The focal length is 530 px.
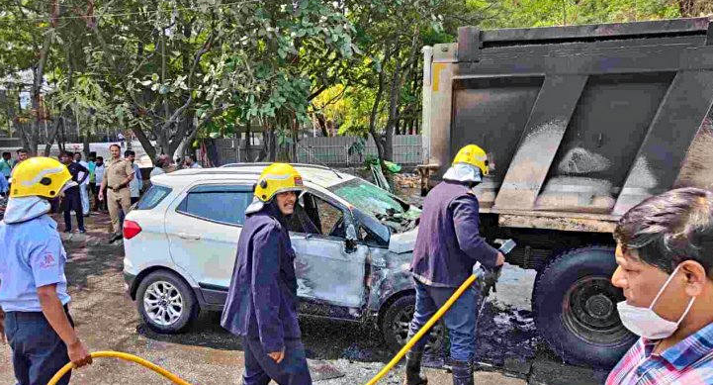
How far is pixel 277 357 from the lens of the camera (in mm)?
2868

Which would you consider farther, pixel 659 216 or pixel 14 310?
pixel 14 310

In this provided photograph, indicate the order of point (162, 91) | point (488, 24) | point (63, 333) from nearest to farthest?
point (63, 333) < point (162, 91) < point (488, 24)

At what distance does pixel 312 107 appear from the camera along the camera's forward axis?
1045cm

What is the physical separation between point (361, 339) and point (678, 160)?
3.09 metres

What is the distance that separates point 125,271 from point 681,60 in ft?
17.2

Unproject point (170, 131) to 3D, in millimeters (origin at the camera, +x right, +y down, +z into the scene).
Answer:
(-3746, -1236, 10683)

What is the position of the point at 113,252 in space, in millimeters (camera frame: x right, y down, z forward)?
(-4001, 992, 8722)

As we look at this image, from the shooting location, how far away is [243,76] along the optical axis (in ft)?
27.2

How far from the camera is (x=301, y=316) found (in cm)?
495

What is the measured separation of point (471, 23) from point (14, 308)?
48.8 ft

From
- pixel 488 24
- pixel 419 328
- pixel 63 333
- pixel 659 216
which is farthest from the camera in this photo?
pixel 488 24

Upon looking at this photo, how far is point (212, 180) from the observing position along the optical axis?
522cm

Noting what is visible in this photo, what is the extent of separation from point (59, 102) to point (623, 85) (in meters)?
10.1

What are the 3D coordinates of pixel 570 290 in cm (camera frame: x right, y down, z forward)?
(175, 80, 434)

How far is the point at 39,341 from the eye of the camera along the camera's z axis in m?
2.85

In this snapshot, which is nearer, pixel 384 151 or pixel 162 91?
pixel 162 91

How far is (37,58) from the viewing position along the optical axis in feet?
47.7

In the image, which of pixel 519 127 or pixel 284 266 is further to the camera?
pixel 519 127

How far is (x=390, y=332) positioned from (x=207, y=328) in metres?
1.96

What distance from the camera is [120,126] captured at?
9.97 metres

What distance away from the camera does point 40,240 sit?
9.10 feet

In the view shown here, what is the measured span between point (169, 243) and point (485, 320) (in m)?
3.28
